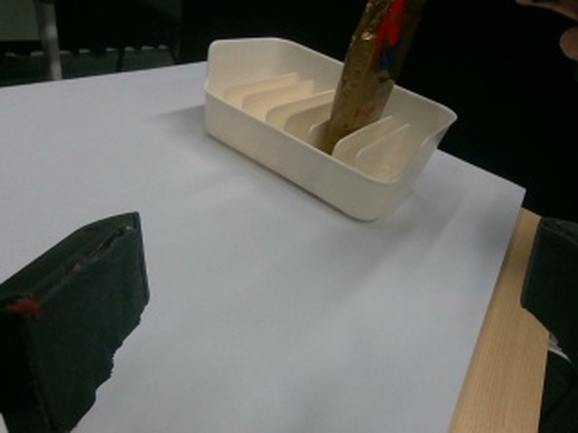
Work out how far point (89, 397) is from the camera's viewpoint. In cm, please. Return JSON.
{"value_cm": 6.9}
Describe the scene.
A cream plastic rack with upright dividers sits on a white surface. A shiny gold-brown packet with red and blue markings stands in one of its slots. Dark gripper jaws show at the left and right edges.
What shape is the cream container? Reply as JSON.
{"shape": "rectangular with rounded corners"}
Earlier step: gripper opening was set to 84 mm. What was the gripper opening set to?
84 mm
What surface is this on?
It is a white tabletop with a strip of light wood along its right side.
